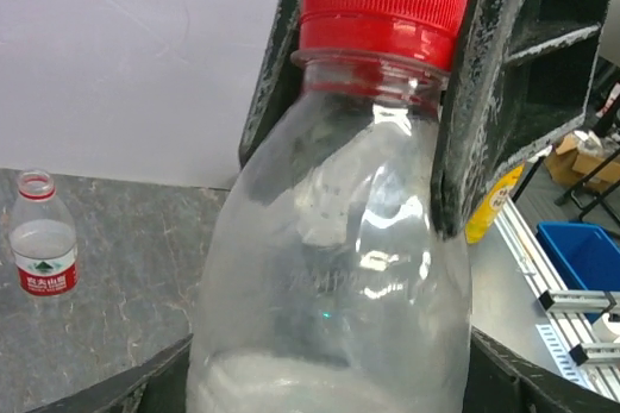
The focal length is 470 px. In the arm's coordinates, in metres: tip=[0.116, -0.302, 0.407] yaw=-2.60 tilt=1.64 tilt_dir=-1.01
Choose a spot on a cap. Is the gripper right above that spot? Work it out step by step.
Cap: at (412, 22)
Where the gripper would land: (333, 331)
Gap right in the image ≈ -0.010 m, after correcting for the viewing angle (in raw pixels, the point is right of the landing spot)
Gap up in the image ≈ -0.002 m
Image right, in the arm's axes = (cos(yaw), sin(yaw)) = (cos(-2.60), sin(-2.60)) = (-0.857, -0.516)
Image up, in the arm's axes = (-sin(yaw), cos(yaw)) = (0.516, -0.857)
Move = gap right * image right + gap up * image up = -0.010 * (-0.857, -0.516) + (-0.002) * (0.516, -0.857) = (0.008, 0.007) m
New position = tip + move = (0.116, -0.302) + (0.008, 0.007) = (0.124, -0.295) m
Length of the move = sqrt(0.008^2 + 0.007^2) = 0.011 m
Lined up (within 0.02 m)? 0.011 < 0.02, so yes
